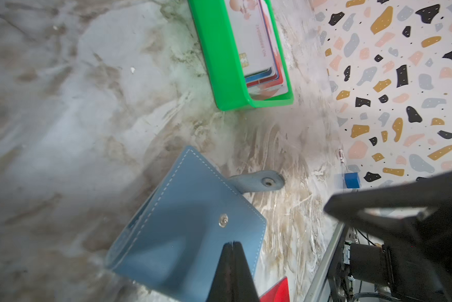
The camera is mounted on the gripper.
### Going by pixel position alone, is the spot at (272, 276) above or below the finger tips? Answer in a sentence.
The spot at (272, 276) appears below the finger tips in the image.

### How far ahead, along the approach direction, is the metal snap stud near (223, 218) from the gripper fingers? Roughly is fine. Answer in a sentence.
In the gripper's forward direction, the gap from the tips to the metal snap stud near (223, 218) measures 2 cm.

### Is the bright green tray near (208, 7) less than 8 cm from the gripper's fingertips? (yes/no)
no

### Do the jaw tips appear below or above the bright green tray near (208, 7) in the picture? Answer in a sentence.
In the picture, the jaw tips are below the bright green tray near (208, 7).

